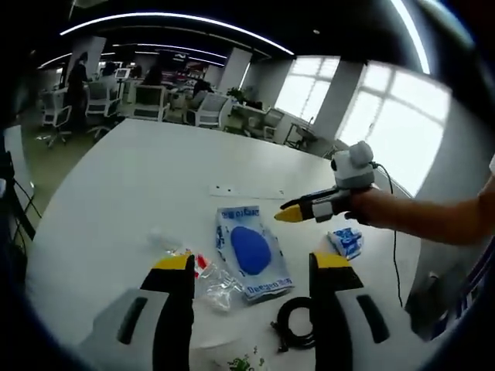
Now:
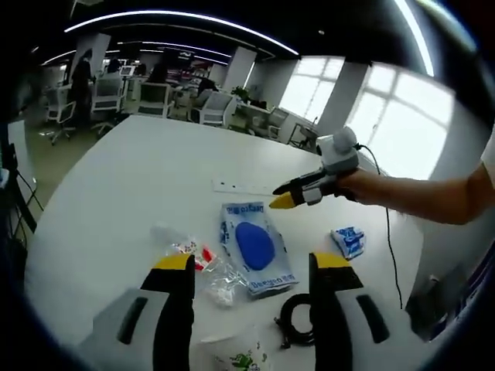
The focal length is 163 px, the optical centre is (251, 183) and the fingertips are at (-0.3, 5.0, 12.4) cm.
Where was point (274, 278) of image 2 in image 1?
[270, 282]
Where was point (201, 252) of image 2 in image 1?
[196, 259]
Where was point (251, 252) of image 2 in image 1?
[247, 257]
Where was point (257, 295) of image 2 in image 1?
[253, 300]
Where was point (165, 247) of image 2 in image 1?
[161, 253]
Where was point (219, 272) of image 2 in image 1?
[214, 278]
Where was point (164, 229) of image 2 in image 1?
[160, 234]
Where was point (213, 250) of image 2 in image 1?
[208, 256]
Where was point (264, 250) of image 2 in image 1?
[260, 254]
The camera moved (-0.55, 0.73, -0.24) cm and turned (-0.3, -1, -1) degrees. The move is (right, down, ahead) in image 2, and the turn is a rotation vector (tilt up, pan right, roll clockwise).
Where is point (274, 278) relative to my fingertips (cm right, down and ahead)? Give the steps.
Same point in image 1: (270, 282)
Lens distortion: too large to triangulate
Depth ≈ 25.1 cm
Right of the camera ≈ 3.9 cm
Down from the camera ≈ 16.7 cm
Offset = (right, down, depth) − fingertips = (3.9, 16.7, 25.1) − (-0.3, 5.0, 12.4) = (4.2, 11.7, 12.7) cm
Would closing now pinch that exact spot? no
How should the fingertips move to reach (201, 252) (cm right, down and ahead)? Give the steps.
Same point in image 1: (196, 259)
Lens distortion: too large to triangulate
Depth ≈ 20.5 cm
Right of the camera ≈ -7.0 cm
Down from the camera ≈ 9.6 cm
Offset = (right, down, depth) − fingertips = (-7.0, 9.6, 20.5) − (-0.3, 5.0, 12.4) = (-6.7, 4.6, 8.1) cm
Would closing now pinch that exact spot? no
